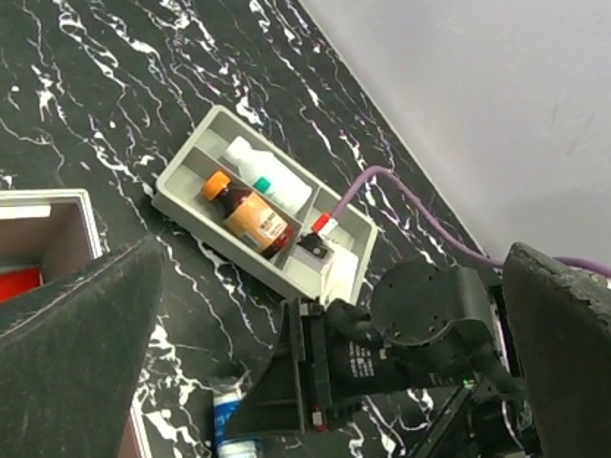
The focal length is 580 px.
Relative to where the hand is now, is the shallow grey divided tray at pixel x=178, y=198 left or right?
left
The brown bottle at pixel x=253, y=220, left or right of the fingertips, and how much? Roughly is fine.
left 81 millimeters
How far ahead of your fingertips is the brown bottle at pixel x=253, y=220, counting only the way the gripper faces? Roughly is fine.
251 millimeters
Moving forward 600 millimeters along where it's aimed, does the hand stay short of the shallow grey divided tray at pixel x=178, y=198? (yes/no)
no
